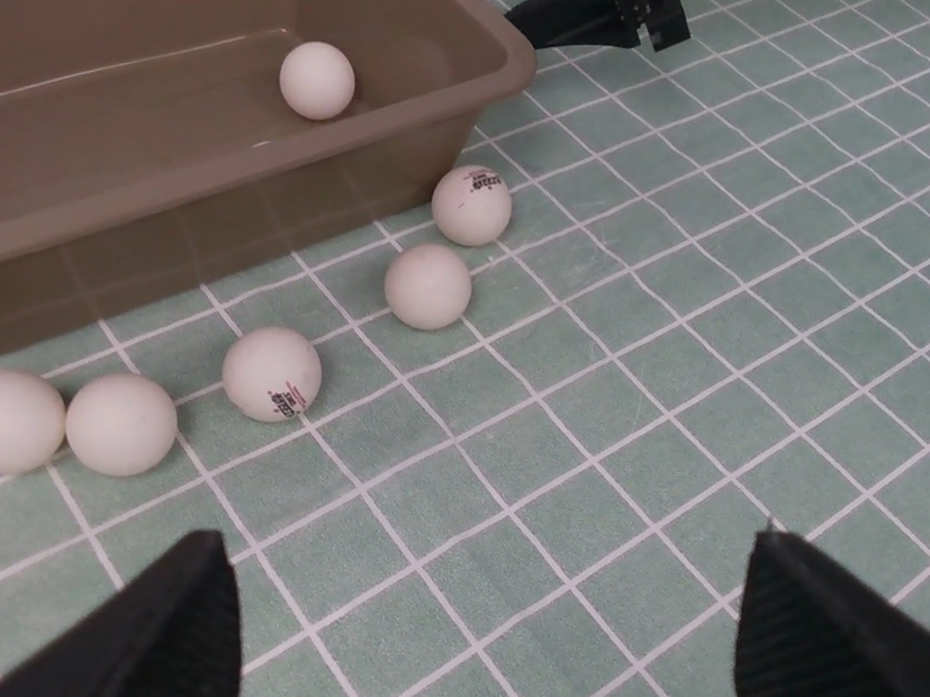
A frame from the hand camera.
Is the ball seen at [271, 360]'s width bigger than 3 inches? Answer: No.
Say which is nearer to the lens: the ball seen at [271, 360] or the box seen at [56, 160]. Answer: The ball, it seems.
